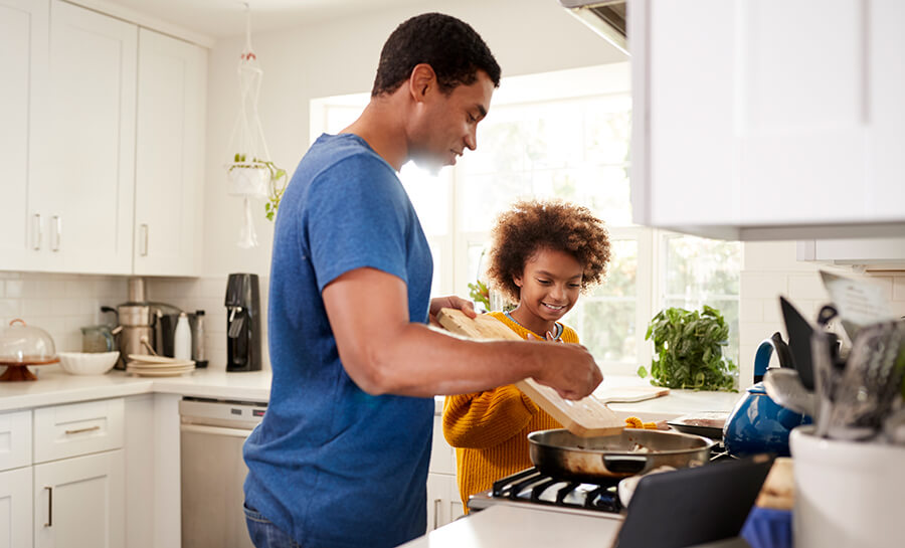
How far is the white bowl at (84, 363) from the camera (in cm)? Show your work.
Edges: (58, 362), (117, 361)
Physical span ≈ 26.1 cm
Span in pixels = √((117 - 58)² + (362 - 361)²) = 59 px
Focal length ≈ 830 px
Distance = focal length · physical span / span in pixels = 830 · 26.1 / 59 = 367.2 cm
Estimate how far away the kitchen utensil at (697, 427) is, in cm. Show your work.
Edges: (666, 422), (723, 436)
Physical span ≈ 12.6 cm
Span in pixels = √((723 - 666)² + (436 - 422)²) = 59 px
Distance = focal length · physical span / span in pixels = 830 · 12.6 / 59 = 177.3 cm
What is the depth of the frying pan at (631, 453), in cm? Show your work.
Edges: (530, 455), (710, 455)
Physical span ≈ 28.6 cm
Span in pixels = 710 - 530 = 180 px
Distance = focal length · physical span / span in pixels = 830 · 28.6 / 180 = 131.9 cm
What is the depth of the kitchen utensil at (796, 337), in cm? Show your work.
Edges: (793, 305), (810, 391)
Physical span ≈ 9.5 cm
Span in pixels = √((810 - 793)² + (391 - 305)²) = 88 px
Distance = focal length · physical span / span in pixels = 830 · 9.5 / 88 = 89.6 cm
